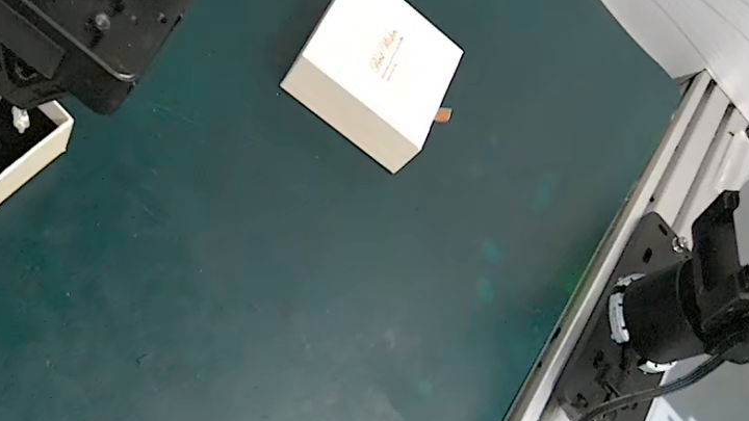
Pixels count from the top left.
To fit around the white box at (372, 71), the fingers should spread 8.9 centimeters.
